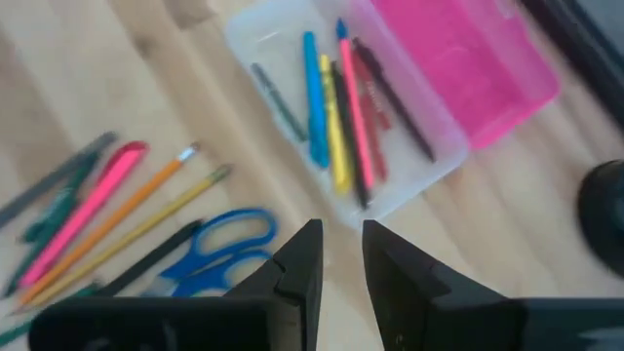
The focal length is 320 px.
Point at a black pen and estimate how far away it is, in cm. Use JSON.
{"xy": [363, 52], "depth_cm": 31.1}
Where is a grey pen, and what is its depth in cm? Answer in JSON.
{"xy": [256, 68], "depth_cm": 29.8}
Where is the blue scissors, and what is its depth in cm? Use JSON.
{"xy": [180, 279], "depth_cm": 25.4}
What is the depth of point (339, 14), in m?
0.320
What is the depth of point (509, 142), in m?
0.331
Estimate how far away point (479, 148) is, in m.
0.325
